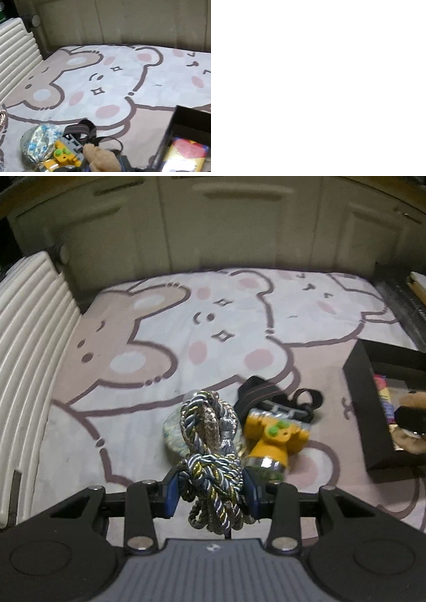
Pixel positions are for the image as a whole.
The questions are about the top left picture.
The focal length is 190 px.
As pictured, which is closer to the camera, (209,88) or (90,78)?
(209,88)

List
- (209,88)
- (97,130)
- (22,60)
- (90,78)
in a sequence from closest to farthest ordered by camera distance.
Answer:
(97,130), (209,88), (90,78), (22,60)

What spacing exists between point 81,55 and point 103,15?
155mm

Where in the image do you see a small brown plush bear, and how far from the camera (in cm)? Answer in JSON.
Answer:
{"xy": [103, 160], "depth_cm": 11.0}

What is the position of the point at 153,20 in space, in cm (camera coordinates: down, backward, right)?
(-20.7, -54.5, 14.7)

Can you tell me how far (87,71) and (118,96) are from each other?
0.513 feet

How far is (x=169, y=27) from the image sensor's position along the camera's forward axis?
0.537 meters

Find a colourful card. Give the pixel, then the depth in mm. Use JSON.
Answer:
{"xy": [185, 158], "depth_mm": 249}

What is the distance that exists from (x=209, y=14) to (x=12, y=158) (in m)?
0.624

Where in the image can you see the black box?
[169, 138]

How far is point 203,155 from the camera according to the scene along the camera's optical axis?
24.7 centimetres

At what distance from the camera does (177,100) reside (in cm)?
37.9

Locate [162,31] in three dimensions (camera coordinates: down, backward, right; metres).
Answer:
(-0.177, -0.555, 0.179)

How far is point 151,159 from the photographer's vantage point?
28.2 cm

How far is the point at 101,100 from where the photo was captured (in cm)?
42.2

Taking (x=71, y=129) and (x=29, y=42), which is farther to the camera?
(x=29, y=42)

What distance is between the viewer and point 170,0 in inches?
19.06

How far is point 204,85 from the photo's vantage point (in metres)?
0.403

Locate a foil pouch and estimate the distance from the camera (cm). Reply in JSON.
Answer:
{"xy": [39, 140], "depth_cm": 31.8}

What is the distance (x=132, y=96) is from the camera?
0.413m

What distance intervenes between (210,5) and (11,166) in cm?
64.0
